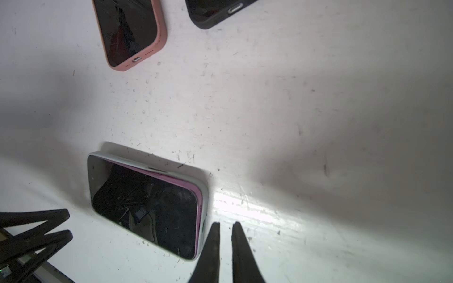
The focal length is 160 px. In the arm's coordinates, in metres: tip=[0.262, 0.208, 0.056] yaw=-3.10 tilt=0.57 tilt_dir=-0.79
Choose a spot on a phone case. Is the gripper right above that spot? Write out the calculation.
Phone case: at (158, 44)
Where the gripper would land: (244, 200)
Offset right in the picture ≈ -0.077 m
Offset up in the picture ≈ 0.128 m
Picture right, in the arm's axes = (cos(yaw), sin(yaw)) = (cos(-3.10), sin(-3.10)) = (-0.999, -0.042)
Picture up, in the arm's axes = (-sin(yaw), cos(yaw)) = (0.042, -0.999)
Move = offset right · picture right + offset up · picture up = -0.077 · (-0.999, -0.042) + 0.128 · (0.042, -0.999) = (0.082, -0.125) m
Target = tip + move = (0.262, 0.208) + (0.082, -0.125) = (0.344, 0.083) m
Distance to move = √(0.082² + (-0.125)²) = 0.149 m
Lined up (within 0.02 m)? 0.149 ≥ 0.02, so no
